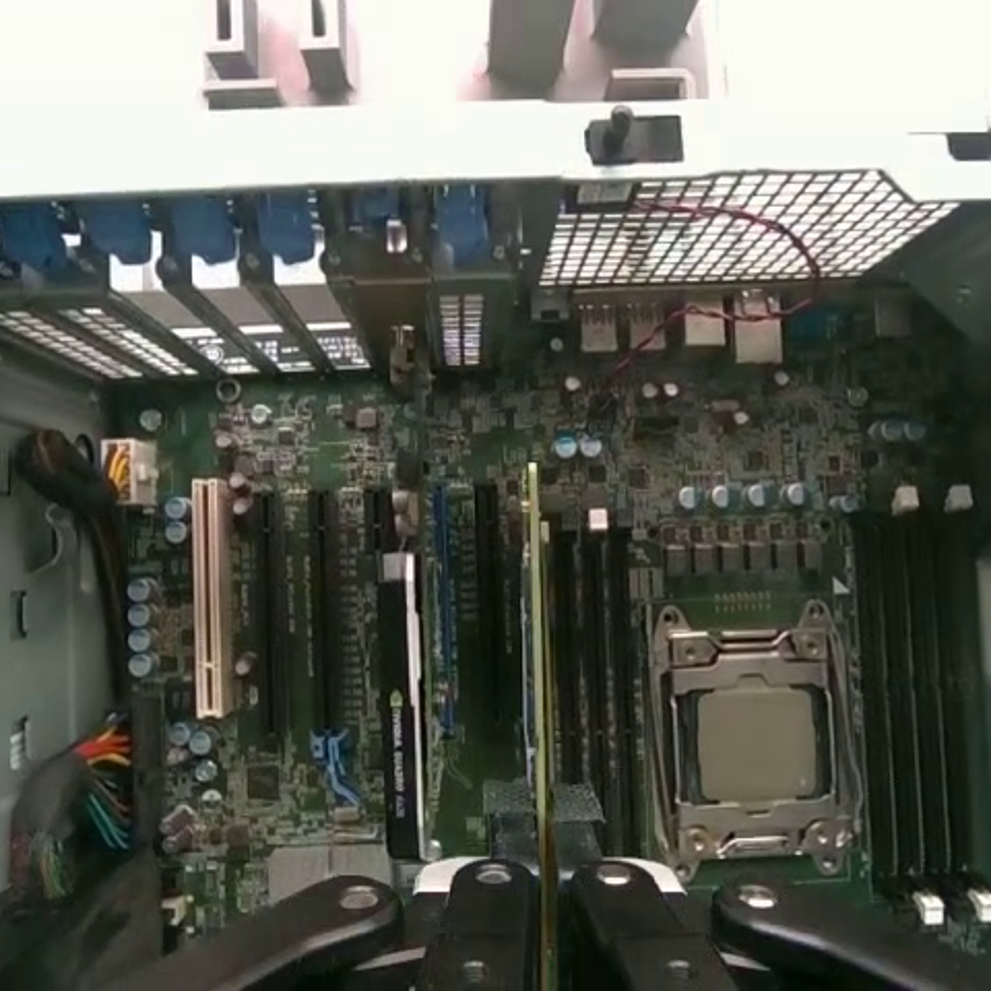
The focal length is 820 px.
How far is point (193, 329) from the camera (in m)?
0.246
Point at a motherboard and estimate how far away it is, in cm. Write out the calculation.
Pixel: (748, 510)
Endpoints: (132, 675), (973, 619)
Span in pixels = √((973 − 132)² + (675 − 619)²) = 843 px
Real span ≈ 31.6 cm
Distance from the camera = focal length × real span / span in pixels = 820 × 31.6 / 843 = 30.7 cm
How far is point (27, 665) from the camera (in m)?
0.250
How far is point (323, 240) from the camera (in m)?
0.202
